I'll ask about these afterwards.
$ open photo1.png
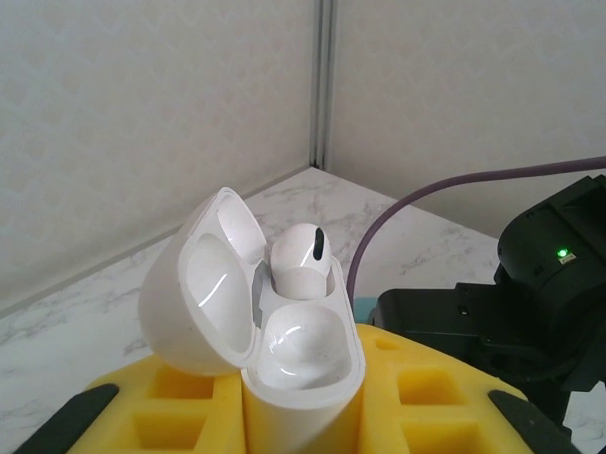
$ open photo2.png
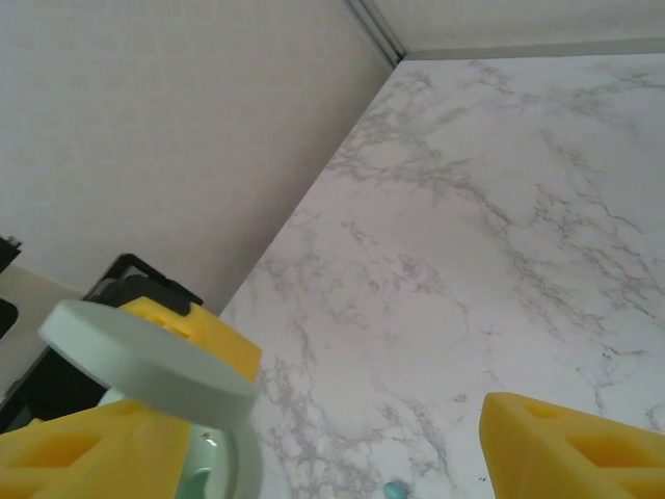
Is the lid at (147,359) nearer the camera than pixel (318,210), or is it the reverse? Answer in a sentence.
Measured from the camera, the closer of the lid at (147,359) and pixel (318,210) is the lid at (147,359).
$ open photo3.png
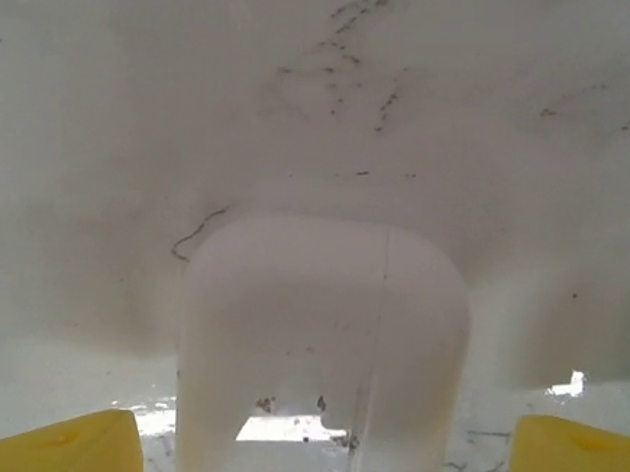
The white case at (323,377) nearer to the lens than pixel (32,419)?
Yes.
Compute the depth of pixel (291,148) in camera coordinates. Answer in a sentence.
The estimated depth of pixel (291,148) from the camera is 9.0 centimetres.
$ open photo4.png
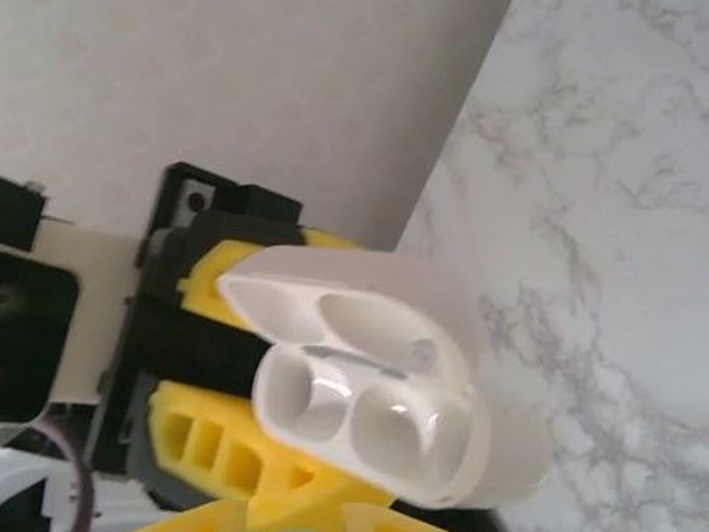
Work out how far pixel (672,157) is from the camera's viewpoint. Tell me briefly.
Pixel (672,157) has a depth from the camera of 44.6 centimetres.
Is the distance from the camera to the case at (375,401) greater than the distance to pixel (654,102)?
No.
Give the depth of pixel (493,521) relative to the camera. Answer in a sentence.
From the viewpoint of this photo, pixel (493,521) is 51.5 centimetres away.
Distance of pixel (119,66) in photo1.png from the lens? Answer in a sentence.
The camera is separated from pixel (119,66) in photo1.png by 52.7 centimetres.
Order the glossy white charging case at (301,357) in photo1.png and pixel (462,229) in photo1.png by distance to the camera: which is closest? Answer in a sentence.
From the camera's viewpoint, the closer of the glossy white charging case at (301,357) in photo1.png and pixel (462,229) in photo1.png is the glossy white charging case at (301,357) in photo1.png.
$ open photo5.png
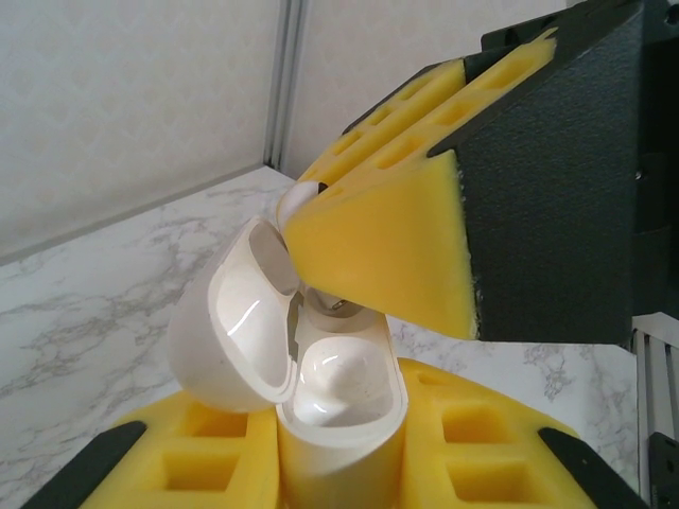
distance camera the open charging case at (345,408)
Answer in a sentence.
Seen from the camera, the open charging case at (345,408) lies at a depth of 6.8 centimetres.
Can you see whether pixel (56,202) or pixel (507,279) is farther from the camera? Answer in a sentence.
Ranking pixel (56,202) and pixel (507,279) by depth, the farther comes out as pixel (56,202).
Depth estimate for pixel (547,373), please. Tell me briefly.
The camera's distance to pixel (547,373) comes out to 52.9 centimetres.
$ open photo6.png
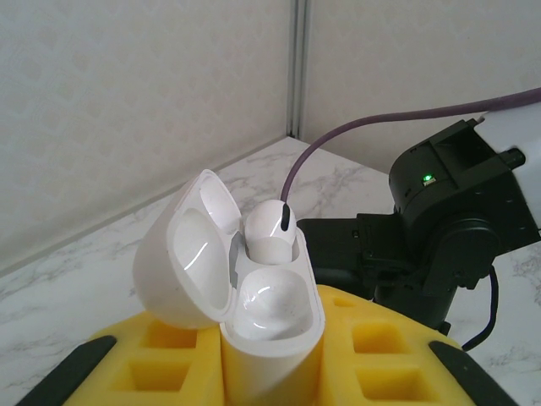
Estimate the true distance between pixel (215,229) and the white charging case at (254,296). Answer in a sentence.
The distance separating pixel (215,229) and the white charging case at (254,296) is roughly 1.9 centimetres.
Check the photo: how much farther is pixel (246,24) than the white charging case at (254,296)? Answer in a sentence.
The depth offset of pixel (246,24) relative to the white charging case at (254,296) is 61.3 centimetres.
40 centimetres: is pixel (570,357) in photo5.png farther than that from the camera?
Yes.
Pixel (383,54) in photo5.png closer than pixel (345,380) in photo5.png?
No.
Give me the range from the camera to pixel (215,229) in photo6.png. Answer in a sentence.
Pixel (215,229) in photo6.png lies at roughly 7.7 centimetres from the camera.
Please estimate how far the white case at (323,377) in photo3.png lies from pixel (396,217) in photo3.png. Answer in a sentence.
The distance from the white case at (323,377) in photo3.png to pixel (396,217) in photo3.png is 2.8 centimetres.
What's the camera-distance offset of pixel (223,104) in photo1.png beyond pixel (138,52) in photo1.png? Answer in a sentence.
The additional distance from the camera to pixel (223,104) in photo1.png, beyond pixel (138,52) in photo1.png, is 15.4 centimetres.
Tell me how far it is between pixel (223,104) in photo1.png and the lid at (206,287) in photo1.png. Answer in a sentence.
Pixel (223,104) in photo1.png and the lid at (206,287) in photo1.png sit about 67.8 centimetres from each other.
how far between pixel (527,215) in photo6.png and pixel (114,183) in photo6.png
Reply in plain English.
Straight-line distance, pixel (527,215) in photo6.png to pixel (114,183) in photo6.png: 60.3 centimetres.
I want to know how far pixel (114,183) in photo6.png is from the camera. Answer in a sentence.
The distance between the lens and pixel (114,183) in photo6.png is 60.6 centimetres.
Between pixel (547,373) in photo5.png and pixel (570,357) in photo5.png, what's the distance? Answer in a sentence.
The actual distance between pixel (547,373) in photo5.png and pixel (570,357) in photo5.png is close to 6.0 centimetres.
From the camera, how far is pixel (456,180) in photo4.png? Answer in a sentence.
In camera coordinates, pixel (456,180) in photo4.png has a depth of 66.2 centimetres.
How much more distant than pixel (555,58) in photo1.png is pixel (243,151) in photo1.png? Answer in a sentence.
The depth of pixel (243,151) in photo1.png exceeds that of pixel (555,58) in photo1.png by 19.6 centimetres.
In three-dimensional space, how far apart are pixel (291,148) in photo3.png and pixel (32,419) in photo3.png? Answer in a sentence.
Pixel (32,419) in photo3.png lies at a distance from pixel (291,148) in photo3.png of about 7.6 centimetres.
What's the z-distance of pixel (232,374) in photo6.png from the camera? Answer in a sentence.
Measured from the camera, pixel (232,374) in photo6.png is 6.1 centimetres away.
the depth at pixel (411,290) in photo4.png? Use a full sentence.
The camera's distance to pixel (411,290) in photo4.png comes out to 9.7 centimetres.
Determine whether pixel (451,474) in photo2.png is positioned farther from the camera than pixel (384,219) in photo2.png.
No.
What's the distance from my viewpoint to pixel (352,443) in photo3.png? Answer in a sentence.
Looking through the camera, pixel (352,443) in photo3.png is about 9.2 centimetres away.
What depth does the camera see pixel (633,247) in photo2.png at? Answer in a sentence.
Looking through the camera, pixel (633,247) in photo2.png is about 36.5 centimetres away.
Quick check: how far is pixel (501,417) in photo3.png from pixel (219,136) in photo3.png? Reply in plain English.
Straight-line distance, pixel (501,417) in photo3.png to pixel (219,136) in photo3.png: 7.1 centimetres.
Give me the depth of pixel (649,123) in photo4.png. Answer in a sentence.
The distance between the lens and pixel (649,123) in photo4.png is 46.8 centimetres.
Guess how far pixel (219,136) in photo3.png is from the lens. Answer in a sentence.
Looking through the camera, pixel (219,136) in photo3.png is about 9.0 centimetres away.
